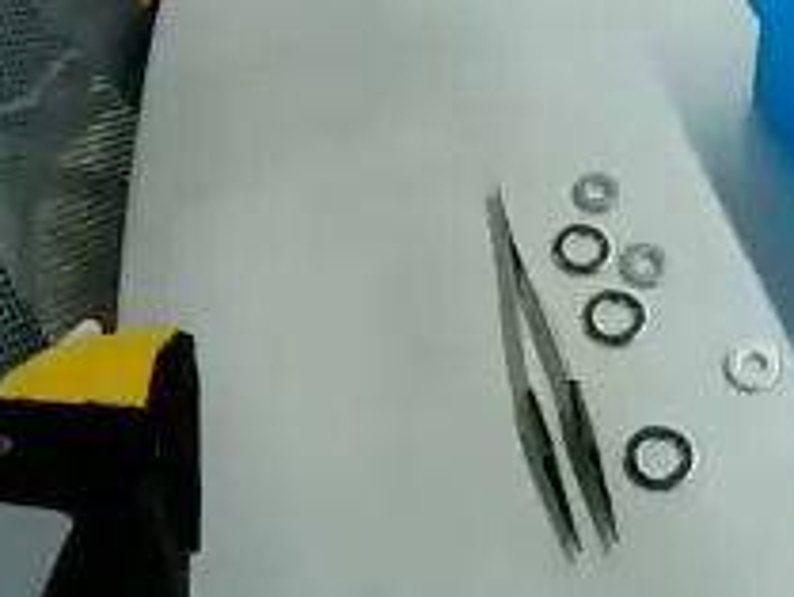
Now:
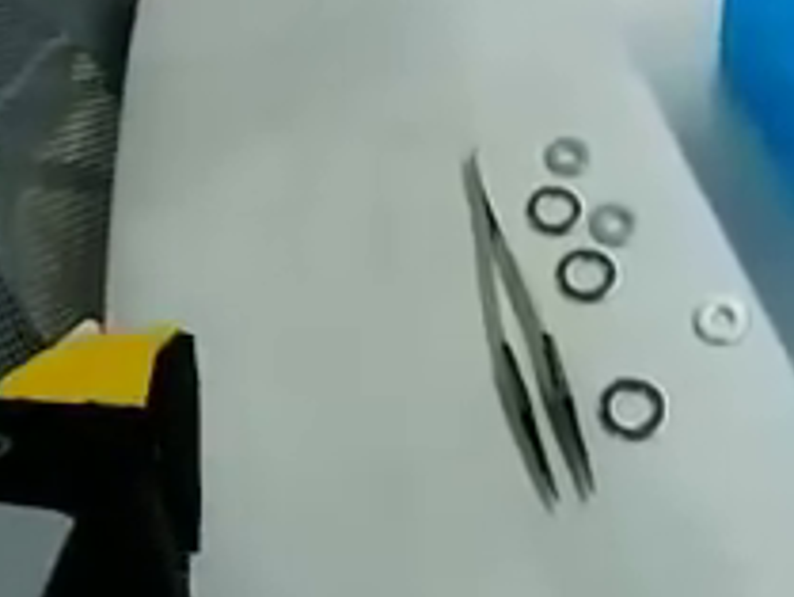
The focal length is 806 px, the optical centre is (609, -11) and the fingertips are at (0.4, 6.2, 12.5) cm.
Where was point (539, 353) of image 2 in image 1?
[564, 400]
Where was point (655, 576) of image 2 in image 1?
out of view
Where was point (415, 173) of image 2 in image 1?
[438, 210]
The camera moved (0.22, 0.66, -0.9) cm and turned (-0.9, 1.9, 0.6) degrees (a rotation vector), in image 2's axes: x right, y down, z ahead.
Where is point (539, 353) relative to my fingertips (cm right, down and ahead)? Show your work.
Match in image 1: (564, 400)
Lens distortion: too large to triangulate
Depth by eye ≈ 21.3 cm
Right of the camera ≈ -2.0 cm
Down from the camera ≈ 10.4 cm
From the fingertips = (right, down, depth) - fingertips = (-2.0, 10.4, 21.3) - (0.4, 6.2, 12.5) = (-2.4, 4.2, 8.8) cm
Between the fingers? no
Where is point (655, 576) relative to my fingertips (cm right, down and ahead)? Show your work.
Match in image 1: out of view, so can't triangulate
Depth by eye ≈ 16.1 cm
Right of the camera ≈ 1.1 cm
Down from the camera ≈ 14.5 cm
From the fingertips = (right, down, depth) - fingertips = (1.1, 14.5, 16.1) - (0.4, 6.2, 12.5) = (0.7, 8.3, 3.6) cm
Between the fingers? no
